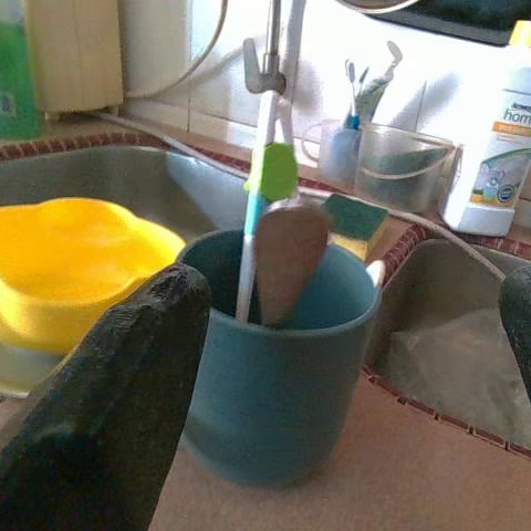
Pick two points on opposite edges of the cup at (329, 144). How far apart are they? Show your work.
Actual size ≈ 8.0 cm
Endpoints: (324, 181), (333, 119)
Size in pixels = √((333 - 324)² + (181 - 119)²) = 63 px
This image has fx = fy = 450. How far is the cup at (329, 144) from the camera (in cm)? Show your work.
Distance = focal length × actual size / size in pixels = 450 × 8.0 / 63 = 57.1 cm
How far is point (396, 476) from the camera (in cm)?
21.0
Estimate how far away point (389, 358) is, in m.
0.451
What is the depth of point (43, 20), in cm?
58.7
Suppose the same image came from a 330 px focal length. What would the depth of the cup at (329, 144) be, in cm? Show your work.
Distance = focal length × actual size / size in pixels = 330 × 8.0 / 63 = 41.9 cm
